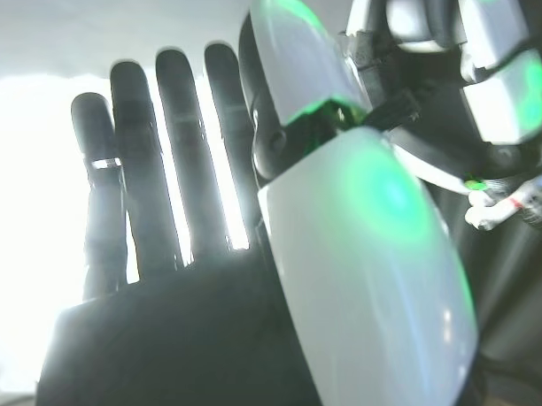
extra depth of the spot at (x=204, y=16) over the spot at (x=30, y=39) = 5.8 cm
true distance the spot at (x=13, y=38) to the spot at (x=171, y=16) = 13.8 cm
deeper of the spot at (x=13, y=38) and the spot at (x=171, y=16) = the spot at (x=171, y=16)
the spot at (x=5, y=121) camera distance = 25.5 cm
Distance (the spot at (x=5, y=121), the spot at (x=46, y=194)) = 8.1 cm
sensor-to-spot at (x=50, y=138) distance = 28.0 cm
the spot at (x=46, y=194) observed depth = 30.2 cm
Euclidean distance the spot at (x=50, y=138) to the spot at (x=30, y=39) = 8.9 cm
